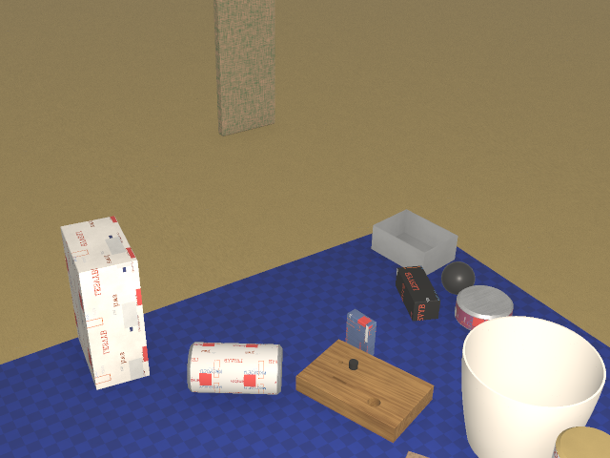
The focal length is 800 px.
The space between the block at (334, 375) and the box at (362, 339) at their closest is 11 millimetres.
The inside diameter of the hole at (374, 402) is 17 millimetres.
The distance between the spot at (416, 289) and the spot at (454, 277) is 68 millimetres.
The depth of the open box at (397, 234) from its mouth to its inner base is 46 millimetres.
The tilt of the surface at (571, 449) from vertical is 90 deg.
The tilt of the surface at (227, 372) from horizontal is 59 deg.
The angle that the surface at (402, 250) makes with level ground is 90 deg.
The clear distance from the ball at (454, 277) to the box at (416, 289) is 25 millimetres.
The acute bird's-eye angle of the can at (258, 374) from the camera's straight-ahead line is 90 deg.
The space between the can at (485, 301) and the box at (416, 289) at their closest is 26 millimetres.
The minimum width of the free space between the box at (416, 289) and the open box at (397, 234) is 17 millimetres.
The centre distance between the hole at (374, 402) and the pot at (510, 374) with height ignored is 182 millimetres.
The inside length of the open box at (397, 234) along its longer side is 112 millimetres.
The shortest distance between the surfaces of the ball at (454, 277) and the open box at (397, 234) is 35 millimetres.
